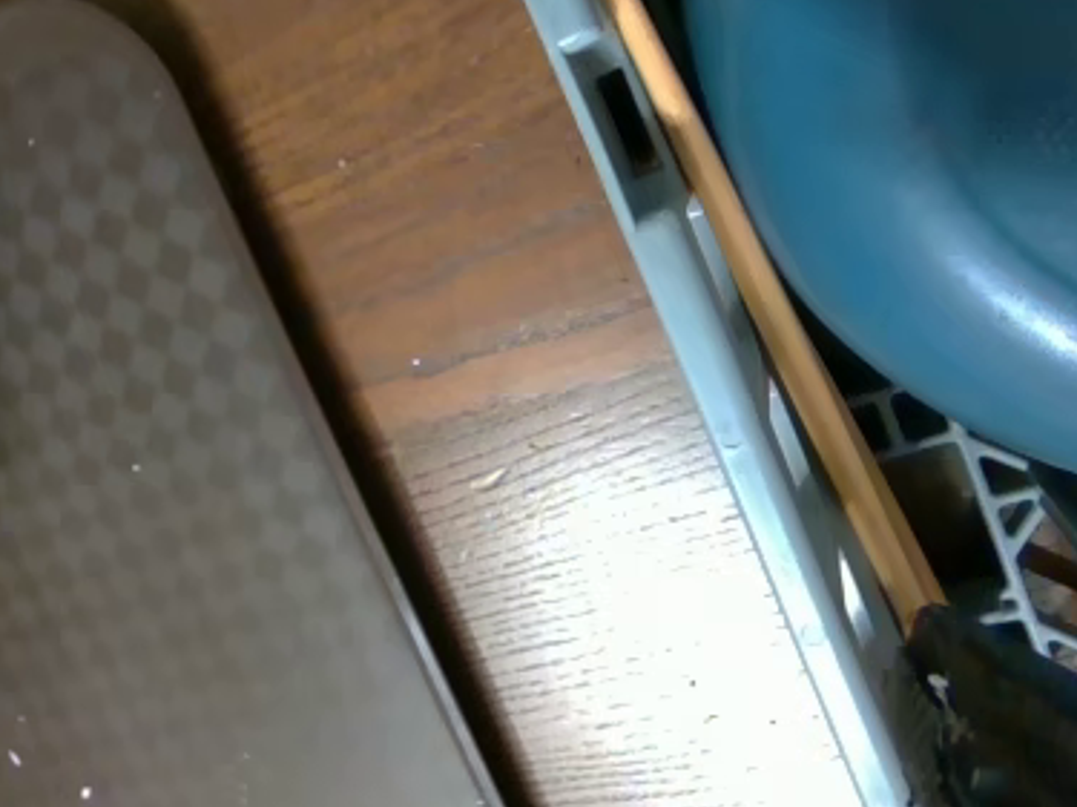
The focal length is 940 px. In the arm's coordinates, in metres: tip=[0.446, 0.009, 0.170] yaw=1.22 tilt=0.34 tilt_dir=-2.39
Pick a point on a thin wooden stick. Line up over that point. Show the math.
Thin wooden stick: pixel (871, 506)
Where the gripper would land: (617, 311)
Gap right in the image ≈ 0.060 m
Gap up in the image ≈ -0.023 m
Image right, in the arm's axes = (cos(yaw), sin(yaw)) = (cos(1.22), sin(1.22)) = (0.344, 0.939)
Image up, in the arm's axes = (-sin(yaw), cos(yaw)) = (-0.939, 0.344)
Move = gap right × image right + gap up × image up = 0.060 × (0.344, 0.939) + (-0.023) × (-0.939, 0.344) = (0.042, 0.048) m
New position = tip + move = (0.446, 0.009) + (0.042, 0.048) = (0.488, 0.057) m
Length of the move = √(0.042² + 0.048²) = 0.064 m
Lined up already (within 0.02 m)? 0.064 ≥ 0.02, so no
